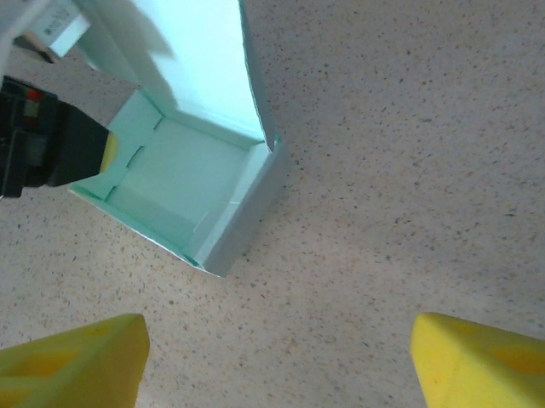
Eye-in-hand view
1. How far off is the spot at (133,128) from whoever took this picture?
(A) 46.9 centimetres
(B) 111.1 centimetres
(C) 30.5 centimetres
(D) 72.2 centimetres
C
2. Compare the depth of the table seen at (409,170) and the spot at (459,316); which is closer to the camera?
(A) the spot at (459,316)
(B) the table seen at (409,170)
A
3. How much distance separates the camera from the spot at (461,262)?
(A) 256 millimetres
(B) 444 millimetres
A
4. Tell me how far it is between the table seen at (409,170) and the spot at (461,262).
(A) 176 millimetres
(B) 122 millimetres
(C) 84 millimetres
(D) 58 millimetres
C
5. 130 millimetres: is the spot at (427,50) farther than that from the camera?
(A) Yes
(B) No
A
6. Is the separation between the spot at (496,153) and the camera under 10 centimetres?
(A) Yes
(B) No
B
